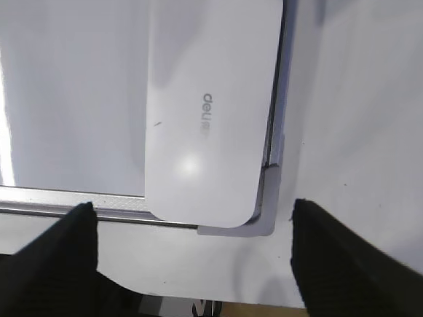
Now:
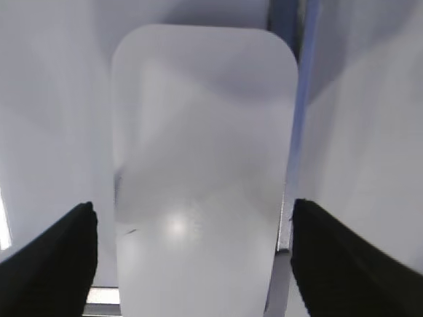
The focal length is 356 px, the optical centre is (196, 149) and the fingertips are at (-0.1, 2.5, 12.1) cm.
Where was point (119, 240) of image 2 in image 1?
[148, 132]
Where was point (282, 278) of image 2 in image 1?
[271, 191]
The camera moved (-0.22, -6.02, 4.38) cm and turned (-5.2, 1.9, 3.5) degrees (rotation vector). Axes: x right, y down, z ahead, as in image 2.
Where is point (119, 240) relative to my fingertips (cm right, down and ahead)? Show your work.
In image 1: (148, 132)
Lens distortion: small
With the camera's turn undone = (148, 132) rotated by (5.2, -1.9, -3.5) degrees = (134, 103)
Parallax in y = 103 - 240 = -137 px
Pixels from centre = 103 - 149 = -46 px
Depth = (focal length * move down - pixels from centre * move ahead) / parallax = (356 * (-6.02) - (-46) * 4.38) / (-137) = (-2143.12 - (-201.48)) / (-137) = -1941.64 / (-137) = 14.2 cm
Right of the camera = (x - centre x) * depth / focal length = (119 - 196) * 14.2 / 356 = -3.1 cm
Down from the camera = (y - centre y) * depth / focal length = (240 - 149) * 14.2 / 356 = 3.6 cm
Offset = (right, down, depth) - fingertips = (-3.1, 3.6, 14.2) - (-0.1, 2.5, 12.1) = (-3.0, 1.1, 2.1) cm
If I closed now, would that point be between the fingertips? no
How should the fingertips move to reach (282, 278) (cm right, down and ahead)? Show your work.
In image 1: (271, 191)
Lens distortion: small
With the camera's turn undone = (271, 191) rotated by (5.2, -1.9, -3.5) degrees = (260, 154)
Parallax in y = 154 - 278 = -124 px
Pixels from centre = 154 - 149 = 5 px
Depth = (focal length * move down - pixels from centre * move ahead) / parallax = (356 * (-6.02) - 5 * 4.38) / (-124) = (-2143.12 - 21.9) / (-124) = -2165.02 / (-124) = 17.5 cm
Right of the camera = (x - centre x) * depth / focal length = (282 - 196) * 17.5 / 356 = 4.2 cm
Down from the camera = (y - centre y) * depth / focal length = (278 - 149) * 17.5 / 356 = 6.3 cm
Offset = (right, down, depth) - fingertips = (4.2, 6.3, 17.5) - (-0.1, 2.5, 12.1) = (4.3, 3.8, 5.4) cm
If I closed now, would that point be between the fingertips? no
